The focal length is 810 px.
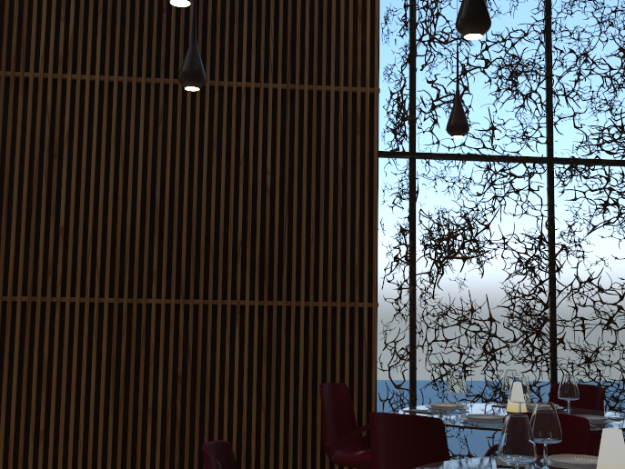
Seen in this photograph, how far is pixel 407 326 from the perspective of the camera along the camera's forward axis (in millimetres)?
7486

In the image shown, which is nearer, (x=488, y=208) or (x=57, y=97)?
(x=57, y=97)

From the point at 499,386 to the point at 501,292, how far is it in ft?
2.92

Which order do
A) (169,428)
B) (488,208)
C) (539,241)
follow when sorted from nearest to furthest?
(169,428)
(539,241)
(488,208)

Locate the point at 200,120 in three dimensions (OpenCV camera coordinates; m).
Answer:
(-0.98, -1.00, 7.09)

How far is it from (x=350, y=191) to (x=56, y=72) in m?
2.75

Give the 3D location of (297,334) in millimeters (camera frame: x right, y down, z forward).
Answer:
(-125, 862, 6969)

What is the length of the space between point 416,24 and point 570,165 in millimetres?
1999

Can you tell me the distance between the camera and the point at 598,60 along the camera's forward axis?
26.1 ft

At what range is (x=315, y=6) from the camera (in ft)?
23.8

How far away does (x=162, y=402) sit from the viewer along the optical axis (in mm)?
6802

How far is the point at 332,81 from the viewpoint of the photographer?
719 cm

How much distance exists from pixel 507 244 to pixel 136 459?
3.88 m

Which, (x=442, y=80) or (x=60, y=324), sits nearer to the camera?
(x=60, y=324)

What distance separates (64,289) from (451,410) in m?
3.36

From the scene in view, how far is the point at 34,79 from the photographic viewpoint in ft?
23.0

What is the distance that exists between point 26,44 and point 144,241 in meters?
1.99

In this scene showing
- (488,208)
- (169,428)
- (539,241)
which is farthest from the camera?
(488,208)

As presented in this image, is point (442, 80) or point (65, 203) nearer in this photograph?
point (65, 203)

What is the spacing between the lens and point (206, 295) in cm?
693

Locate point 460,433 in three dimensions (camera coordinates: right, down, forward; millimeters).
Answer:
(1370, 1837, 7424)

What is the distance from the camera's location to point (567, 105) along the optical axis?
7.87 m

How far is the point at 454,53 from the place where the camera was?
7.82 meters
